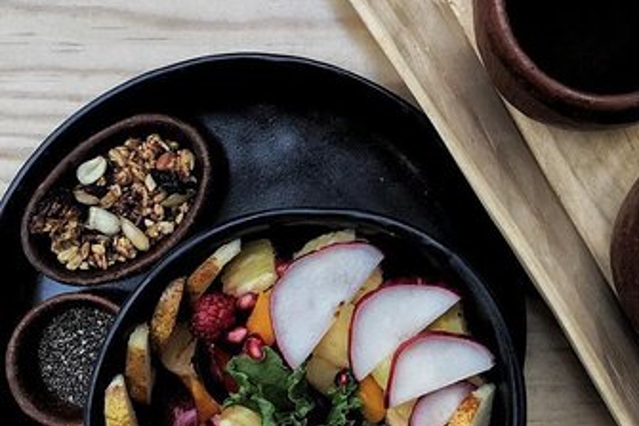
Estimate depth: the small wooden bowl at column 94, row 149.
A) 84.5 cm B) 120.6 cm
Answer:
A)
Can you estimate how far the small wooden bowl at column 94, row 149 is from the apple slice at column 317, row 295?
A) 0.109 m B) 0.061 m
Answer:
A)
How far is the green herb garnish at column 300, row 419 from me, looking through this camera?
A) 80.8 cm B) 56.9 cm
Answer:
A)
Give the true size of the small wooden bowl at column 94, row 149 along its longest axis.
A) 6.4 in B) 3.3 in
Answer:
B)
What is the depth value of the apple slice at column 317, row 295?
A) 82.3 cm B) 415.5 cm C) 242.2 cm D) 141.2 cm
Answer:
A)
